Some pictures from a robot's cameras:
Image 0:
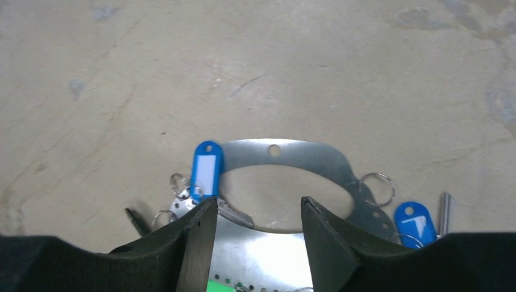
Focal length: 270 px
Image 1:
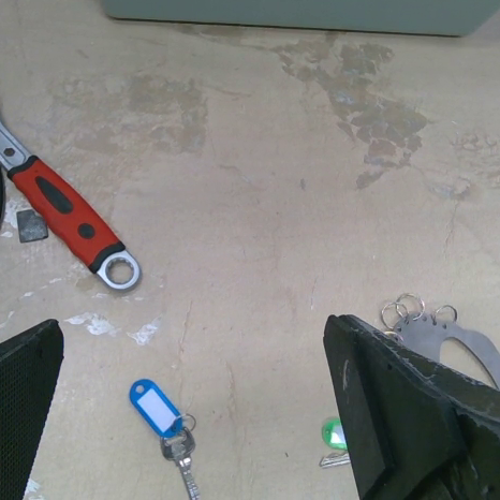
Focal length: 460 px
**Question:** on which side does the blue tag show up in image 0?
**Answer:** right

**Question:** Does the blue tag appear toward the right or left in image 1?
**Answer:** left

